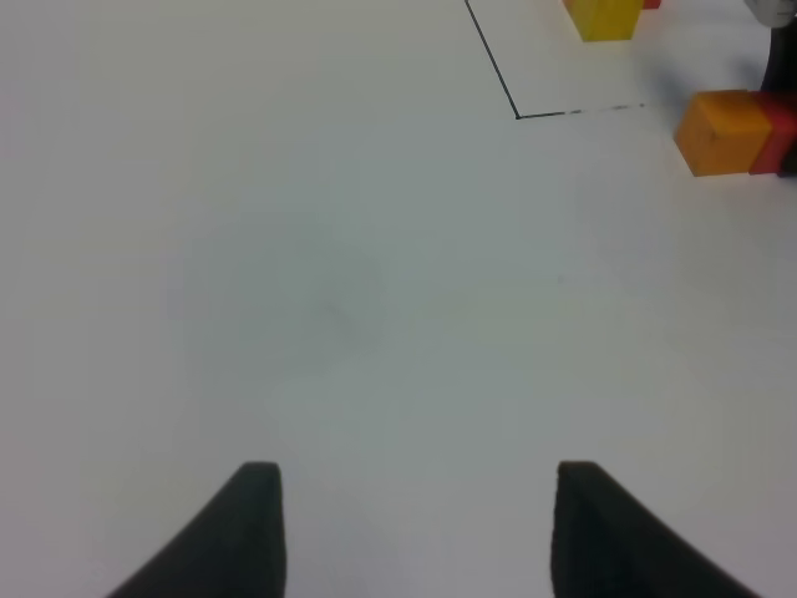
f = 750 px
### Trimming a strip off just one side edge, which side, right or left, would you crop to cut out the yellow cube seen at (x=602, y=19) but keep the orange block seen at (x=724, y=133)?
left

### In this photo, which way should my eyes move to go from the yellow cube seen at (x=602, y=19) to the orange block seen at (x=724, y=133), right or left?
right

